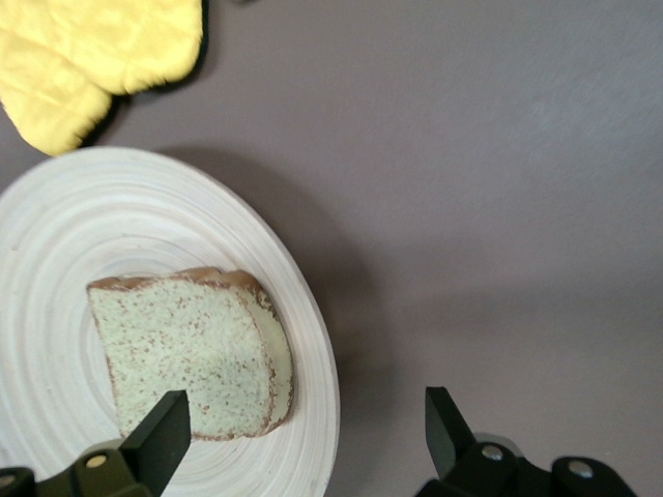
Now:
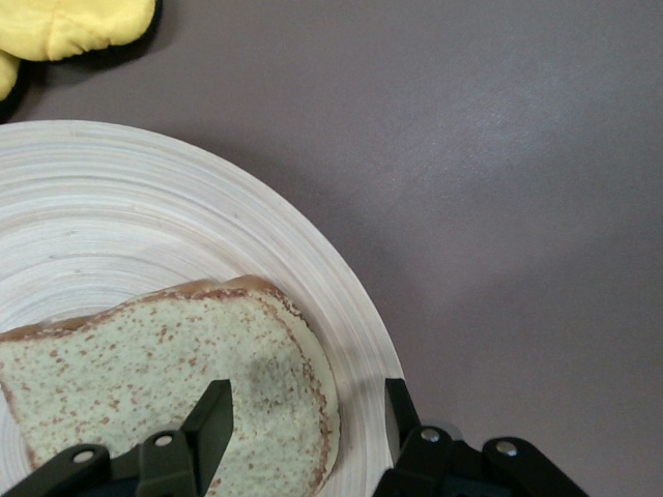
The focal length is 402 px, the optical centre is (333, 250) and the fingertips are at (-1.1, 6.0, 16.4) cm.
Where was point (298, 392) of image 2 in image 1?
[257, 362]
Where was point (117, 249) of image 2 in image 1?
[162, 235]
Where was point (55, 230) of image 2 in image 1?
[125, 217]
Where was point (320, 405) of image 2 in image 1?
[270, 375]
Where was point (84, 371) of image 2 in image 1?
[136, 316]
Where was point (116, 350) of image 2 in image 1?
[153, 307]
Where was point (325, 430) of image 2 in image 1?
[272, 393]
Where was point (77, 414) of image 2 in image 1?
[131, 342]
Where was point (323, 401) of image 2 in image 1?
[272, 373]
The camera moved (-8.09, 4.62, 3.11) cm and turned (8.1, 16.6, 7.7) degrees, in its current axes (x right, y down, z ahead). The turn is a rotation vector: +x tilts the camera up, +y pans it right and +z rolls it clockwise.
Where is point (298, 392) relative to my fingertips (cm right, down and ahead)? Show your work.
In image 1: (257, 362)
Lens distortion: small
Corrected for the turn = (257, 362) rotated by (-8.1, -16.6, -7.7) degrees = (141, 461)
Disparity in x = 141 - 298 = -157 px
Pixels from centre = 141 - 333 = -192 px
Depth = (focal length * move right - pixels from centre * move ahead) / disparity = (402 * (-8.09) - (-192) * 3.11) / (-157) = (-3252.18 - (-597.12)) / (-157) = -2655.06 / (-157) = 16.9 cm
Right of the camera = (x - centre x) * depth / focal length = (298 - 333) * 16.9 / 402 = -1.5 cm
Down from the camera = (y - centre y) * depth / focal length = (392 - 250) * 16.9 / 402 = 6.0 cm
From the fingertips = (right, down, depth) - fingertips = (-1.5, 6.0, 16.9) - (-1.1, 6.0, 16.4) = (-0.4, 0.0, 0.5) cm
Would closing now pinch that exact spot? maybe
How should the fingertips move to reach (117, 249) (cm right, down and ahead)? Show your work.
In image 1: (162, 235)
Lens distortion: small
Corrected for the turn = (162, 235) rotated by (-8.1, -16.6, -7.7) degrees = (1, 332)
Disparity in x = 1 - 117 = -116 px
Pixels from centre = 1 - 333 = -332 px
Depth = (focal length * move right - pixels from centre * move ahead) / disparity = (402 * (-8.09) - (-332) * 3.11) / (-116) = (-3252.18 - (-1032.52)) / (-116) = -2219.66 / (-116) = 19.1 cm
Right of the camera = (x - centre x) * depth / focal length = (117 - 333) * 19.1 / 402 = -10.3 cm
Down from the camera = (y - centre y) * depth / focal length = (249 - 250) * 19.1 / 402 = 0.0 cm
From the fingertips = (right, down, depth) - fingertips = (-10.3, 0.0, 19.1) - (-1.1, 6.0, 16.4) = (-9.2, -6.0, 2.7) cm
Would closing now pinch that exact spot? no
